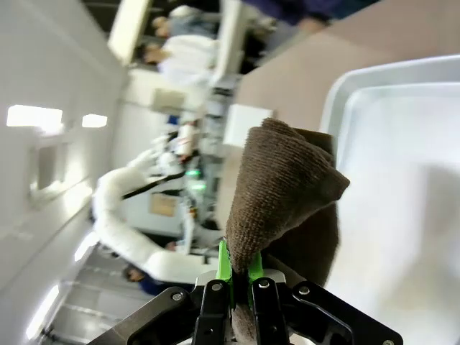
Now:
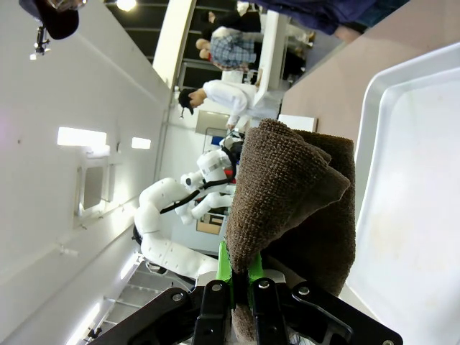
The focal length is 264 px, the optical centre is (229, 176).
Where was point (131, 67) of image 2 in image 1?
[89, 43]
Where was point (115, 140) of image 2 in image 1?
[69, 118]
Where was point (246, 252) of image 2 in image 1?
on the gripper
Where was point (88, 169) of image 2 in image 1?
[41, 150]
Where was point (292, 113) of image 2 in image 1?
[249, 100]
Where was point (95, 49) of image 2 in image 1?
[53, 24]
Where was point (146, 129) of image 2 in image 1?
[100, 106]
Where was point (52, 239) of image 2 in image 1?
[6, 224]
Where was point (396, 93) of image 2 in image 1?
[367, 97]
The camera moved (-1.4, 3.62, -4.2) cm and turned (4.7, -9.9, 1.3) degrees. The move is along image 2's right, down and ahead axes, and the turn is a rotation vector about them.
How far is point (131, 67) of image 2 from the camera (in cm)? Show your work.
Match in image 1: (89, 43)
Lens distortion: too large to triangulate
Depth ≈ 348.3 cm
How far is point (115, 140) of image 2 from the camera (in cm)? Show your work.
Match in image 1: (69, 118)
Lens distortion: too large to triangulate
Depth ≈ 343.8 cm
